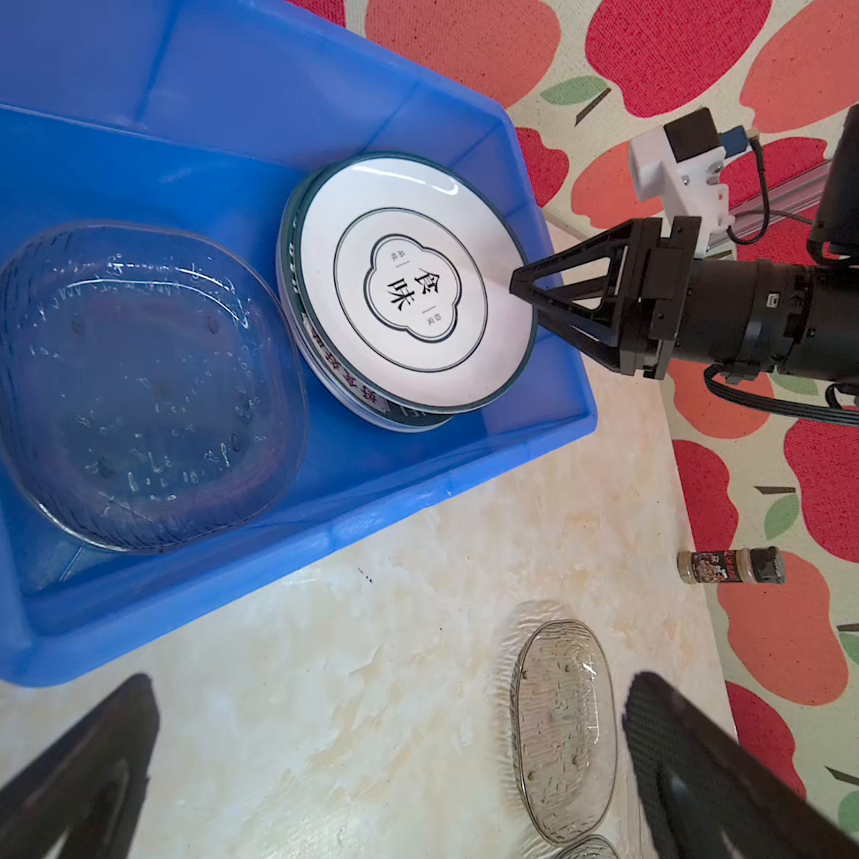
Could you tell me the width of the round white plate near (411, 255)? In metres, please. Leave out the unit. 0.18
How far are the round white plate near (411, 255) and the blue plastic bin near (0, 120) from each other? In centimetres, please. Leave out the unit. 23
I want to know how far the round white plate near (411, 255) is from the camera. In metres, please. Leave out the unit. 0.35
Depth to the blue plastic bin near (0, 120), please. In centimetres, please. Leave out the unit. 23
